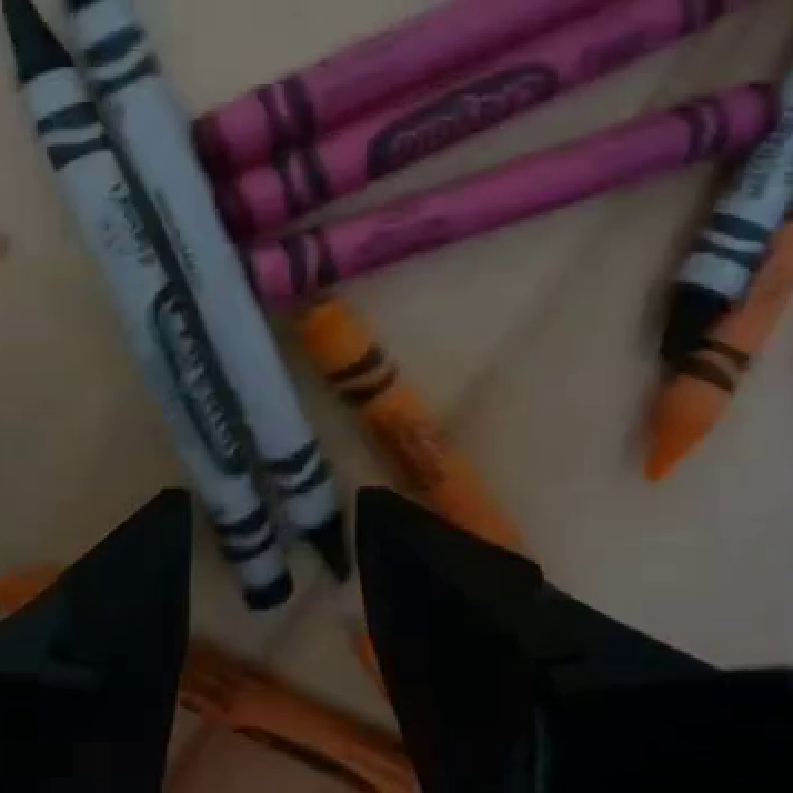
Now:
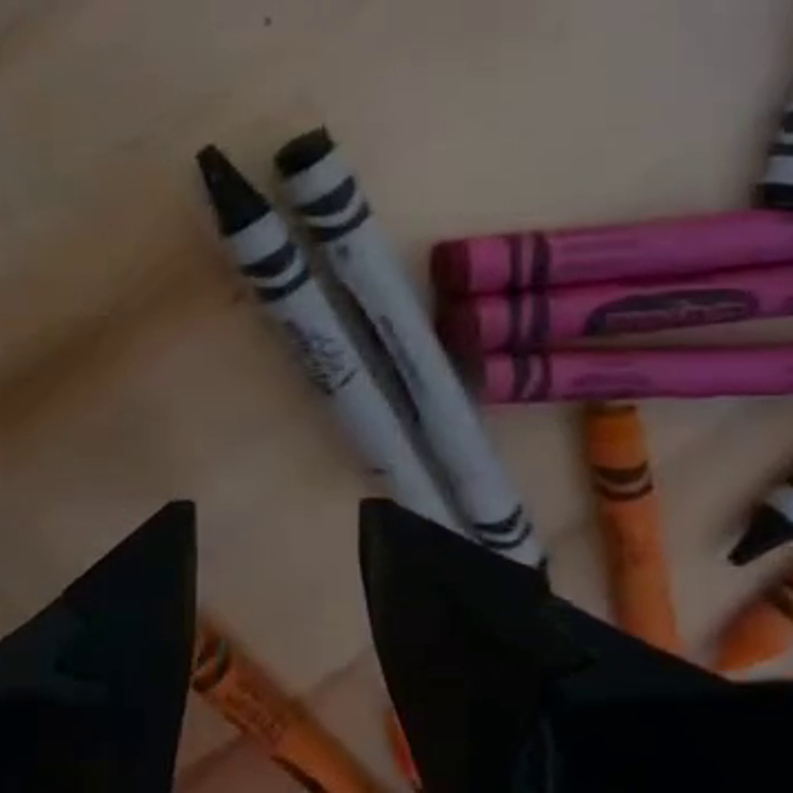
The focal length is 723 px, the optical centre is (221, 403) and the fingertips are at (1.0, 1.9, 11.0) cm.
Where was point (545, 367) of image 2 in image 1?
[321, 245]
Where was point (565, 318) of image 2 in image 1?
[342, 164]
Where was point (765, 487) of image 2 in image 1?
[669, 268]
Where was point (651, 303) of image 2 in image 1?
[434, 111]
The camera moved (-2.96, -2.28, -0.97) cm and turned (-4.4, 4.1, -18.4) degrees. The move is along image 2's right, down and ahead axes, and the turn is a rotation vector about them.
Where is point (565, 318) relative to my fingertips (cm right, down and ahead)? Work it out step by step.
Match in image 1: (342, 164)
Lens distortion: small
With the camera's turn undone = (342, 164) rotated by (4.4, -4.1, 18.4) degrees = (371, 149)
Shift in x = 371 − 565 = -194 px
Pixels from centre = 371 − 221 = 150 px
Depth = (focal length × move right − pixels from centre × move ahead) ÷ shift = (723 × (-2.96) − 150 × (-0.97)) ÷ (-194) = (-2140.08 − (-145.5)) ÷ (-194) = -1994.58 ÷ (-194) = 10.3 cm
Right of the camera = (x − centre x) × depth ÷ focal length = (565 − 221) × 10.3 ÷ 723 = 4.9 cm
Down from the camera = (y − centre y) × depth ÷ focal length = (318 − 403) × 10.3 ÷ 723 = -1.2 cm
Offset = (right, down, depth) − fingertips = (4.9, -1.2, 10.3) − (1.0, 1.9, 11.0) = (3.9, -3.1, -0.7) cm
If I closed now, would that point be between the fingertips? no
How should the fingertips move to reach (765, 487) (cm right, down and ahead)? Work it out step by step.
Match in image 1: (669, 268)
Lens distortion: small
With the camera's turn undone = (669, 268) rotated by (4.4, -4.1, 18.4) degrees = (632, 354)
Shift in x = 632 − 765 = -133 px
Pixels from centre = 632 − 221 = 411 px
Depth = (focal length × move right − pixels from centre × move ahead) ÷ shift = (723 × (-2.96) − 411 × (-0.97)) ÷ (-133) = (-2140.08 − (-398.67)) ÷ (-133) = -1741.41 ÷ (-133) = 13.1 cm
Right of the camera ≈ 10.0 cm
Down from the camera ≈ 1.6 cm
Offset = (right, down, depth) − fingertips = (10.0, 1.6, 13.1) − (1.0, 1.9, 11.0) = (9.0, -0.3, 2.1) cm
If I closed now, would that point be between the fingertips? no
